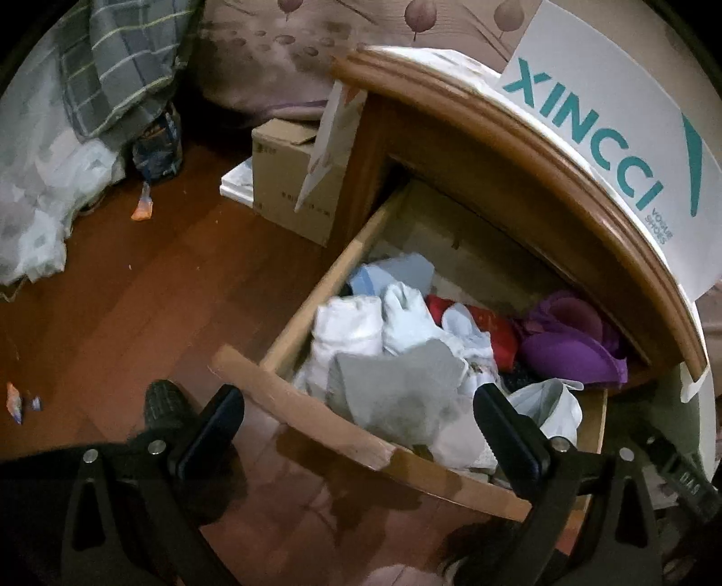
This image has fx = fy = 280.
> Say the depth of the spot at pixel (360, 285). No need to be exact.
~24 cm
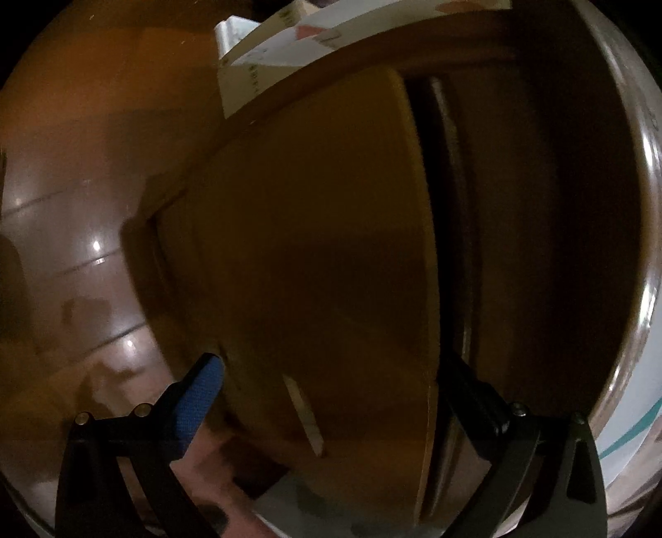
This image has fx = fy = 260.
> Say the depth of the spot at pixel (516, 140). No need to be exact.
~7 cm
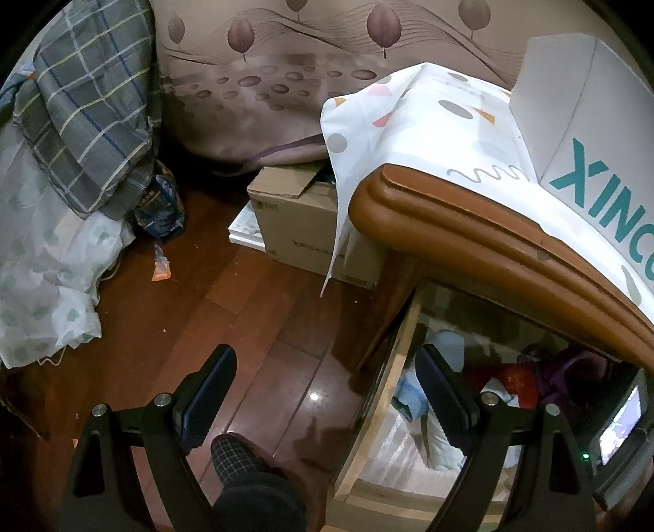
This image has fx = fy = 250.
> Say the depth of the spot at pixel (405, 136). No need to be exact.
~12 cm
